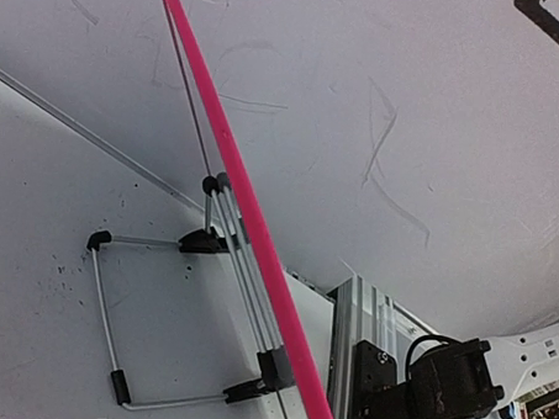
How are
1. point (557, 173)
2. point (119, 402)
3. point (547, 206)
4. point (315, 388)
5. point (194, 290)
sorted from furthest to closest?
point (547, 206) → point (557, 173) → point (194, 290) → point (119, 402) → point (315, 388)

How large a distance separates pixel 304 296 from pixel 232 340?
0.134m

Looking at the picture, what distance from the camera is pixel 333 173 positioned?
17.74 inches

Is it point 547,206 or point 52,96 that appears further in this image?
point 547,206

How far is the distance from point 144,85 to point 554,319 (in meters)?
0.672

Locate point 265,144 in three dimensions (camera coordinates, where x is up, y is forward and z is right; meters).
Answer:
(0.068, 0.437, -0.014)

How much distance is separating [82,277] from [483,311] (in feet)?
1.762

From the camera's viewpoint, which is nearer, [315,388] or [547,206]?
[315,388]

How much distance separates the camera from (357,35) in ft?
1.187

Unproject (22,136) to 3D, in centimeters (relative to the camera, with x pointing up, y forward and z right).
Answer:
(7.6, 35.5, -24.9)

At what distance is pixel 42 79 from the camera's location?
0.401 m

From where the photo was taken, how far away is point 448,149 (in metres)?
0.419

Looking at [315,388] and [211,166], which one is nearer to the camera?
[315,388]

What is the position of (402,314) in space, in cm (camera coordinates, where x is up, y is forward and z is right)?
(-15.1, 58.5, 18.3)

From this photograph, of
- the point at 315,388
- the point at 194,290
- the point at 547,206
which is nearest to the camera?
the point at 315,388

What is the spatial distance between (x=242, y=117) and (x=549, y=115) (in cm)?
32.7

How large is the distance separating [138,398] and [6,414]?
0.342 ft

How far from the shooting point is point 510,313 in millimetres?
562

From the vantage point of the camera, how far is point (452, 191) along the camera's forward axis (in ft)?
1.478

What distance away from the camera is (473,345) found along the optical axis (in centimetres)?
35.0

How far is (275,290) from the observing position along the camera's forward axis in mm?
116

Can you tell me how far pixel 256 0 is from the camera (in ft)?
1.148

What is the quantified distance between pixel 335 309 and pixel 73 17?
0.459 m
